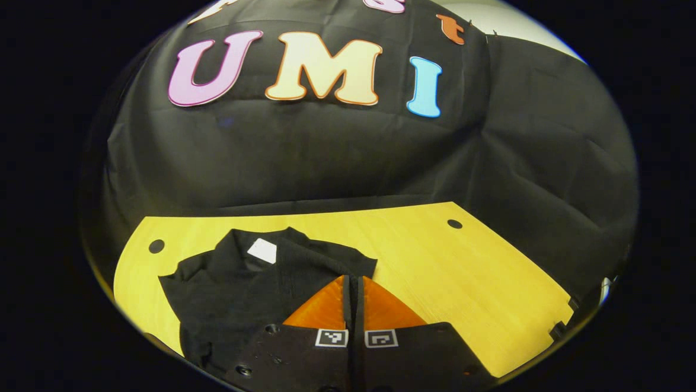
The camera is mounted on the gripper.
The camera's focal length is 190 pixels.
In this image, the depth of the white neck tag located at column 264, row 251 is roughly 33.0 cm.
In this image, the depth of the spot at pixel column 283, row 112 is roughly 44.6 cm.
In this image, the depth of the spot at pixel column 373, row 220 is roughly 49.9 cm.
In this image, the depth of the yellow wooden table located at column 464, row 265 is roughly 36.0 cm.
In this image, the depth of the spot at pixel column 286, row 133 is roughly 47.6 cm.
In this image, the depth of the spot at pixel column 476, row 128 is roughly 62.2 cm.
